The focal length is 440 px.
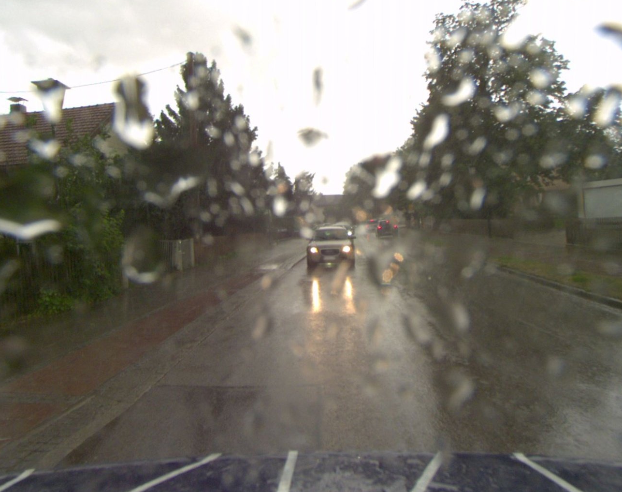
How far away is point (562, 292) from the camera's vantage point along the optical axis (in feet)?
31.3

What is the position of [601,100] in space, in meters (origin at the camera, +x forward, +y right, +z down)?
(25.82, 16.67, -8.36)

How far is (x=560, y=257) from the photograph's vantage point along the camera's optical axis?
51.2 ft

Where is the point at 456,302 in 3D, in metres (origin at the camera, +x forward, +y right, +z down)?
(8.99, 2.88, 1.12)

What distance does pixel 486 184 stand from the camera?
28525mm

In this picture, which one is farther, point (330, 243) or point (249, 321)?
point (330, 243)

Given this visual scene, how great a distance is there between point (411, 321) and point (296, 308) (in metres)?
2.49

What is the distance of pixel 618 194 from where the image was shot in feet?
74.5

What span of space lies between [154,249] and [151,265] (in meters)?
1.23

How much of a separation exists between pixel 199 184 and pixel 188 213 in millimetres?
1131

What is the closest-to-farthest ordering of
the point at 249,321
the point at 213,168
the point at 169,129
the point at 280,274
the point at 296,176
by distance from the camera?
the point at 249,321, the point at 280,274, the point at 213,168, the point at 169,129, the point at 296,176

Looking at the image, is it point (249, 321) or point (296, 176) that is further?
point (296, 176)

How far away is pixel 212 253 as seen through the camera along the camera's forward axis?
59.6 ft

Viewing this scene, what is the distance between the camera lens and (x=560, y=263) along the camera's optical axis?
13885 millimetres

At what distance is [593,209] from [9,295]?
86.1 ft

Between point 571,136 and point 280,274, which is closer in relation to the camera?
point 280,274

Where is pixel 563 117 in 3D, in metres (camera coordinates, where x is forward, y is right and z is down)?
(26.02, 14.62, -7.47)

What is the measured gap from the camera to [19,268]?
7.07 m

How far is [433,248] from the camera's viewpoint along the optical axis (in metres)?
23.4

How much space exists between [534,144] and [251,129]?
16951 millimetres

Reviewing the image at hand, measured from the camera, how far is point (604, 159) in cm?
2545

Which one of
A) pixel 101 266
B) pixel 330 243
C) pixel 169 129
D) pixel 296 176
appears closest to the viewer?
pixel 101 266

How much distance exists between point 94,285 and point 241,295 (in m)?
3.22
